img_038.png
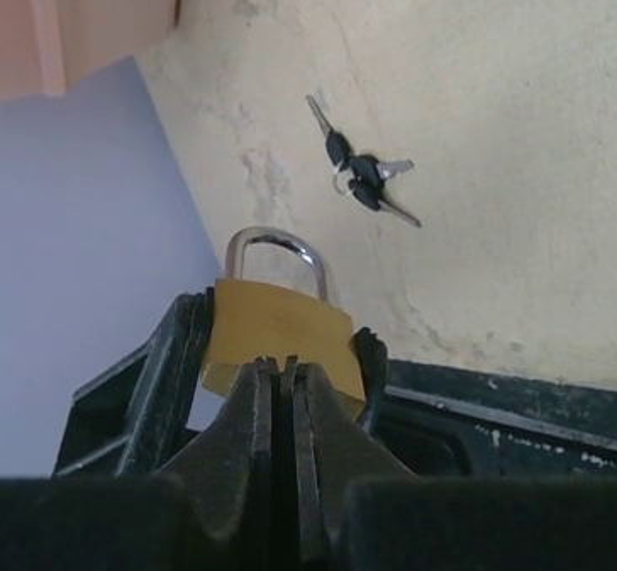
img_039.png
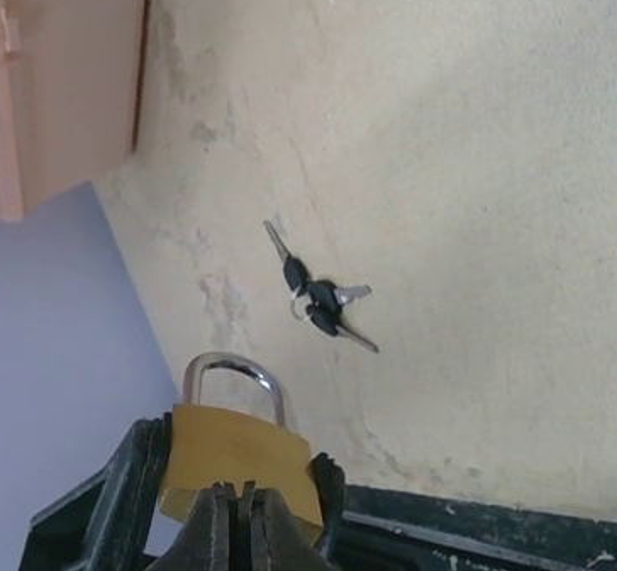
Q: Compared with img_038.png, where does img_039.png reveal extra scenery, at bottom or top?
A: Top.
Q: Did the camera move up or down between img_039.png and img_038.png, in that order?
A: Down.
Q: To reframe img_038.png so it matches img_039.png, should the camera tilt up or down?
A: Up.
